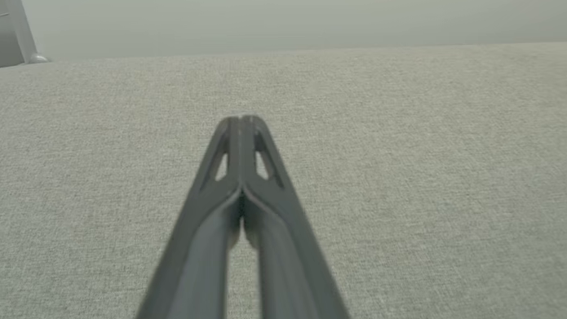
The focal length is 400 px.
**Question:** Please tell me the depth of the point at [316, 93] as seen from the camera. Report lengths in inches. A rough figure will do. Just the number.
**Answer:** 15

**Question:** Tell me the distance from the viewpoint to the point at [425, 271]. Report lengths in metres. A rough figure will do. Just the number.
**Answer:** 0.25

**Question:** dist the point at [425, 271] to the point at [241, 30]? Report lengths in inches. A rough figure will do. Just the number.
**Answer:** 21

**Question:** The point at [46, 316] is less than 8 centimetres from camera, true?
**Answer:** no

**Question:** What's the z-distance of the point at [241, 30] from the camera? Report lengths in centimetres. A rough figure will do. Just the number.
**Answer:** 68

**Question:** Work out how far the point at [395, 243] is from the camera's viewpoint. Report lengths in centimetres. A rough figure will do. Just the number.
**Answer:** 26

